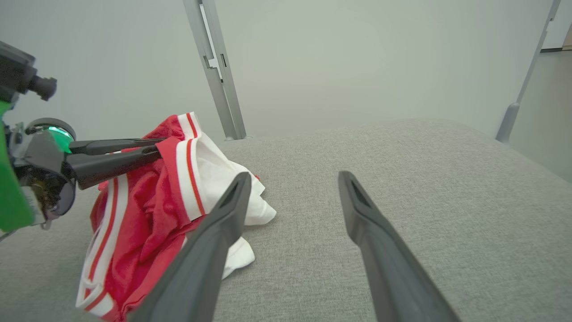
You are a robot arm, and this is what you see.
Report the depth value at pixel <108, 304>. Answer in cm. 14.2 centimetres
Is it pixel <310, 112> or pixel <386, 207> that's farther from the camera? pixel <310, 112>
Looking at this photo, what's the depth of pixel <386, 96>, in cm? 71.6 centimetres
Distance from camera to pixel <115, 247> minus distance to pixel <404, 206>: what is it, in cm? -7.4 centimetres
